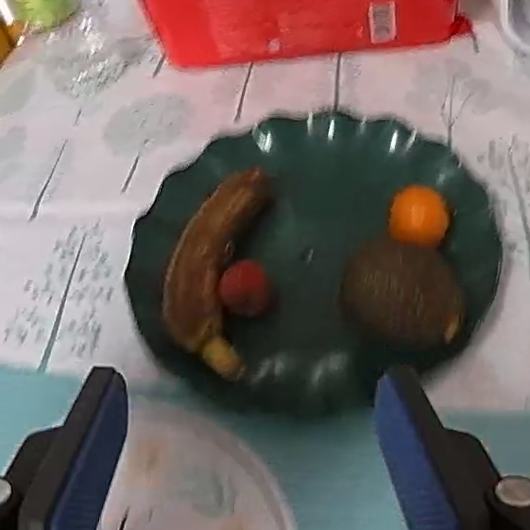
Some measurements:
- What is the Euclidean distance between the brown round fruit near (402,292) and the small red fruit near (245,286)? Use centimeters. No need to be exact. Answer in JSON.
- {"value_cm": 10}
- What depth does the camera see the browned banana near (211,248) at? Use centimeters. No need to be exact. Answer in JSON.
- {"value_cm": 36}
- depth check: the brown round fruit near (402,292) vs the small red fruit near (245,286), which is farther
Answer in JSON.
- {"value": "small red fruit"}
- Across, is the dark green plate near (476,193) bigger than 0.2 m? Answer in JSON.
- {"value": true}
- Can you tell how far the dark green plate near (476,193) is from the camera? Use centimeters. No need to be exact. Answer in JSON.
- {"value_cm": 35}
